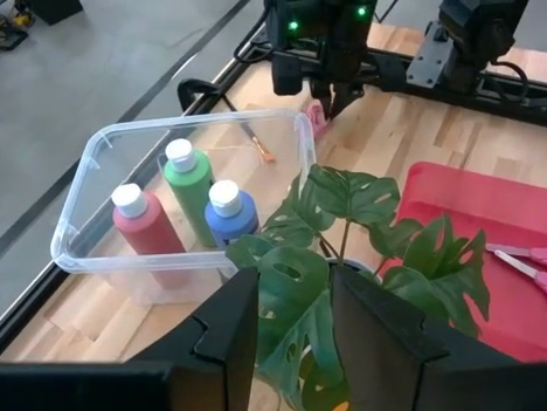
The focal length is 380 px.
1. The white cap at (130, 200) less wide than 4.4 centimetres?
yes
